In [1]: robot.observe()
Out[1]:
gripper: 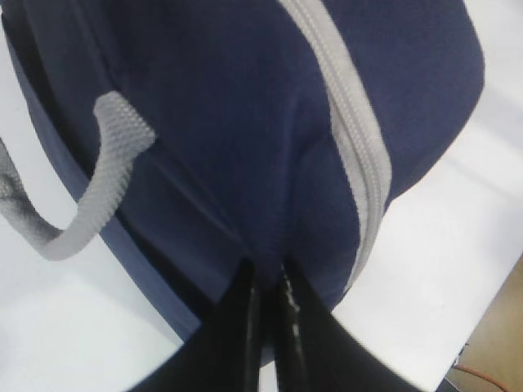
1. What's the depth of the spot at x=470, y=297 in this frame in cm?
31.0 cm
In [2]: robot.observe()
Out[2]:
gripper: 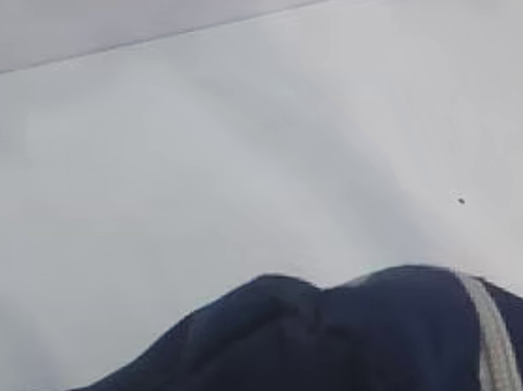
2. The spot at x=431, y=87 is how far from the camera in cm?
56.3 cm
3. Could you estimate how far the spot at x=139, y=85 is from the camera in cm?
50.1 cm
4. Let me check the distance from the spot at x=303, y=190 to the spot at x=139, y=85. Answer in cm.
10.2 cm
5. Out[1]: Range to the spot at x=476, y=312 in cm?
30.6 cm
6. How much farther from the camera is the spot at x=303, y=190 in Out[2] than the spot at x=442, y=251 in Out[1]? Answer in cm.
15.7 cm
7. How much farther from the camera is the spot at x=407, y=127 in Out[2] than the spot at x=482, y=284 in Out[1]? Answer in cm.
21.8 cm
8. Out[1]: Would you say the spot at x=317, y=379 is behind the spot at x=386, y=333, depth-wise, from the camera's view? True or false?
false
